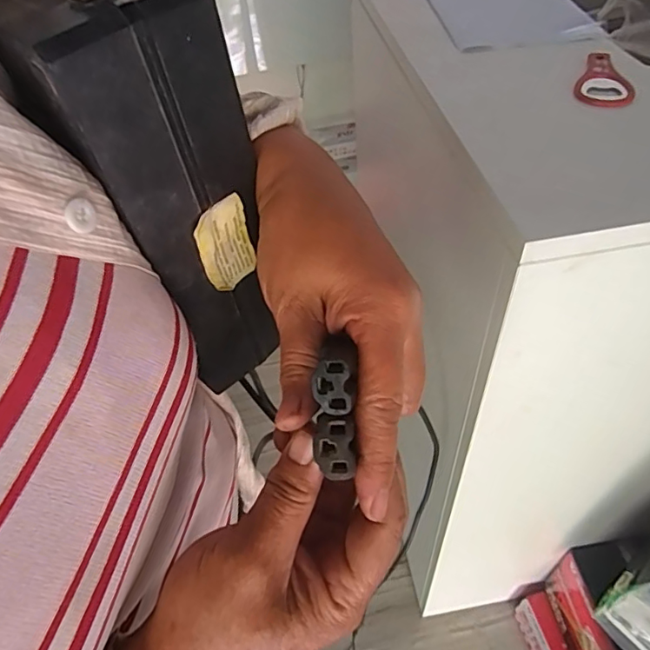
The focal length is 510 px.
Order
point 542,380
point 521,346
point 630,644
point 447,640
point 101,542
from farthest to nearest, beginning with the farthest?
1. point 447,640
2. point 630,644
3. point 542,380
4. point 521,346
5. point 101,542

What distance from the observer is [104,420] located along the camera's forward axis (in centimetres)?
18.8

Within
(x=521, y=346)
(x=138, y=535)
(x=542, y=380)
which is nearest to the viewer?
(x=138, y=535)

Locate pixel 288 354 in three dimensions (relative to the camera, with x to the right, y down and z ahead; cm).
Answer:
(-1.5, 1.2, 21.8)

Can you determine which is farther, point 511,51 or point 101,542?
point 511,51

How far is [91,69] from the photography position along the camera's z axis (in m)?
0.167

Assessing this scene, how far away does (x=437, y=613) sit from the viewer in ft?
3.731

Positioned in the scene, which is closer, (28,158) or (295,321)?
(28,158)

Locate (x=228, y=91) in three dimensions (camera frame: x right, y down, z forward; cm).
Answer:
(-4.0, -9.8, 20.9)

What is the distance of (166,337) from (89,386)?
0.132 feet

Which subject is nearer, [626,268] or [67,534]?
[67,534]

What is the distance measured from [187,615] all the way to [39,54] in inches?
8.20

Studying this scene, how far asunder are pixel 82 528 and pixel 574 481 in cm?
65.6

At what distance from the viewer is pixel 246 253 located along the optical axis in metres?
0.263

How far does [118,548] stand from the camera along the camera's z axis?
200 mm

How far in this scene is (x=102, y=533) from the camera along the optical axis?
192 mm

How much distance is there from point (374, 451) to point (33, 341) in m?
0.128

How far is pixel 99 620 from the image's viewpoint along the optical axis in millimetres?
196

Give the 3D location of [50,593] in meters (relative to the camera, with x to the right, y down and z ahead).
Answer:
(-0.092, 0.089, 0.175)

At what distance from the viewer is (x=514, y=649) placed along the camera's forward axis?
109.5 cm

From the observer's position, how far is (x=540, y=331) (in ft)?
1.276

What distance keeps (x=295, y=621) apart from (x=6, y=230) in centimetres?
18.0

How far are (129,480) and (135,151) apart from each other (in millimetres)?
128
